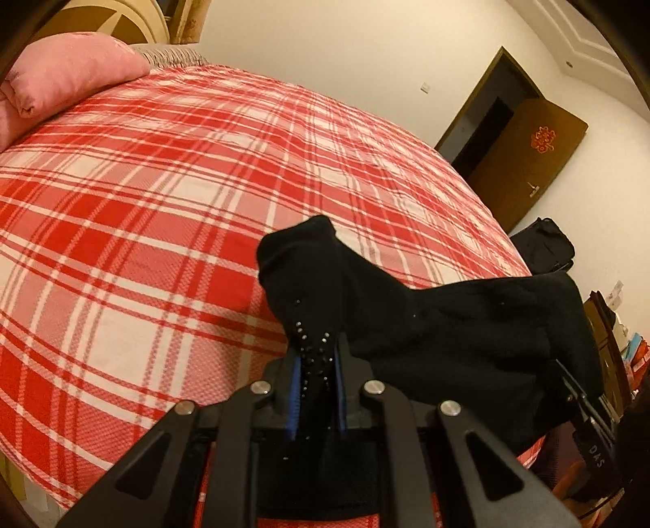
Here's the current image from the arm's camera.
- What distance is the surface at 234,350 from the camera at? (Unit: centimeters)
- 15.2 centimeters
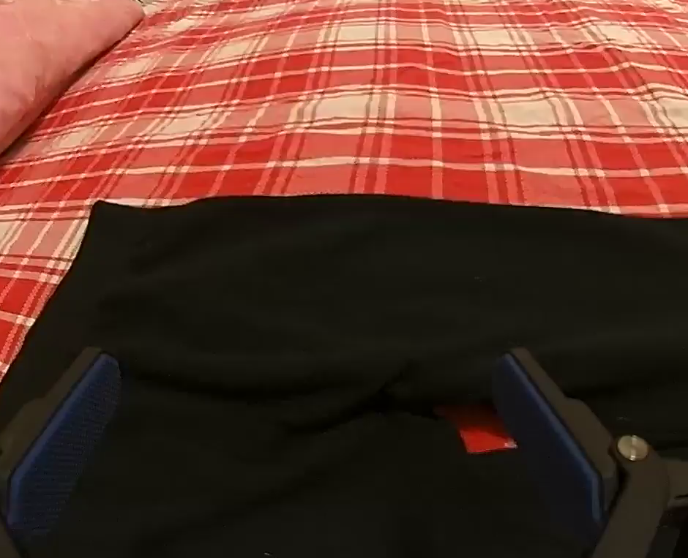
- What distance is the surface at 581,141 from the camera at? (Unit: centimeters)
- 31.6 centimeters
